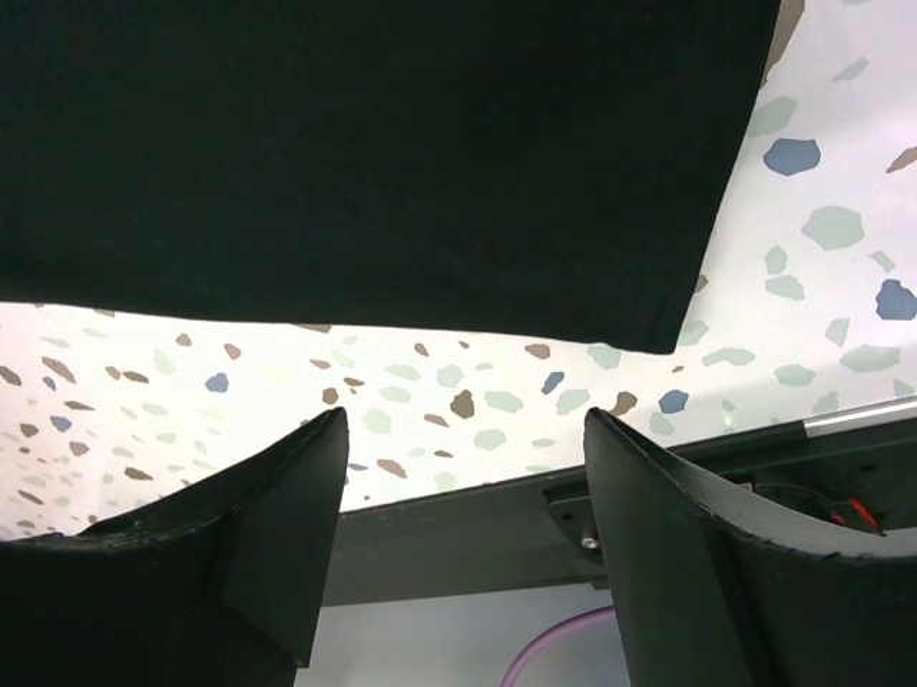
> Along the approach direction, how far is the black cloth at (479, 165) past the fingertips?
Around 8.2 centimeters to go.
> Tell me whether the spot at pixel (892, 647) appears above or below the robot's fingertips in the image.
In the image, the spot at pixel (892, 647) is below the robot's fingertips.
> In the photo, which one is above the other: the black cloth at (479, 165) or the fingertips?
In the photo, the black cloth at (479, 165) is above the fingertips.
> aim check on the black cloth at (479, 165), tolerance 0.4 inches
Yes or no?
no
